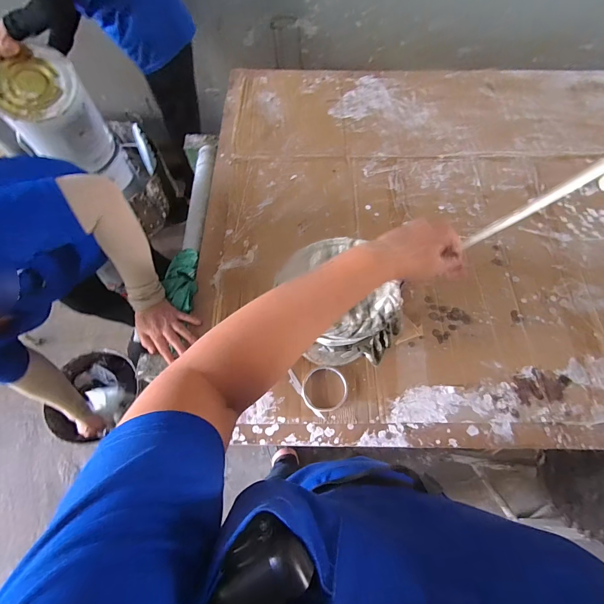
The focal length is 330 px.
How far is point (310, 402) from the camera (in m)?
0.59
